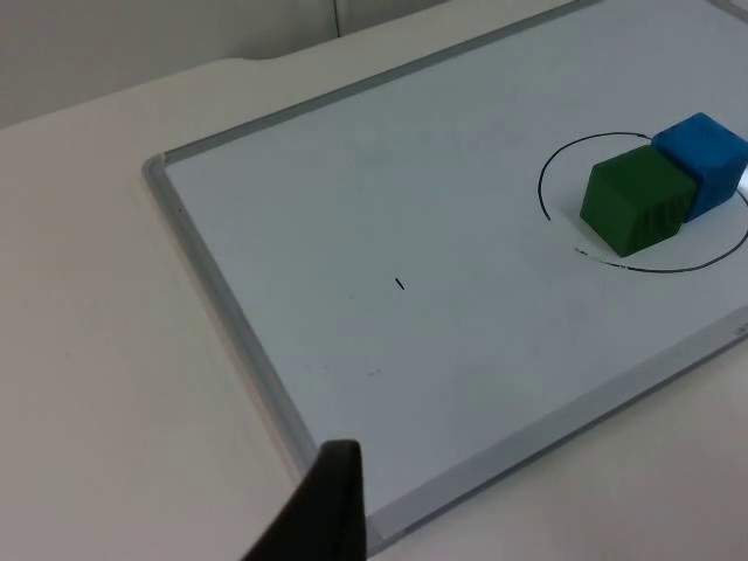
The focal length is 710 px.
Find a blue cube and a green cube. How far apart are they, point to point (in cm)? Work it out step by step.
Blue cube: pixel (713, 154), depth ~ 49.7 cm
Green cube: pixel (639, 195), depth ~ 47.8 cm
Gap across the image ~ 6.5 cm
Depth gap = 49.7 - 47.8 = 1.9 cm
Distance = sqrt(gap across the image**2 + depth gap**2) = sqrt(6.5**2 + 1.9**2) = 6.8 cm
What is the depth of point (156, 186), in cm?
59.6
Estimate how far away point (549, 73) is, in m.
0.66
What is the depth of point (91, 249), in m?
0.55
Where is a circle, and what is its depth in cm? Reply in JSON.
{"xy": [565, 149], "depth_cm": 59.2}
